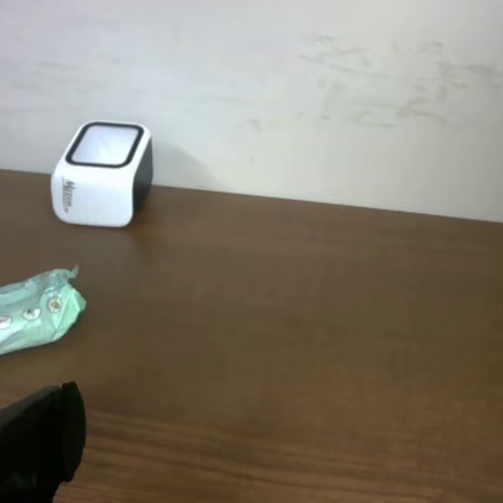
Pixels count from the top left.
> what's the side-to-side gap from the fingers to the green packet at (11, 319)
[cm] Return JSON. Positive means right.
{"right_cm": -20.4}
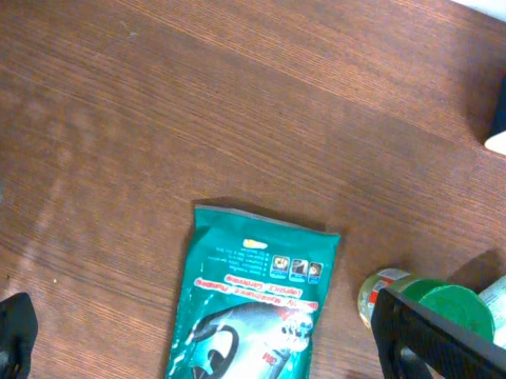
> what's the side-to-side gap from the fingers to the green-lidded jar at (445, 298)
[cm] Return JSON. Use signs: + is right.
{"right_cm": 18.1}
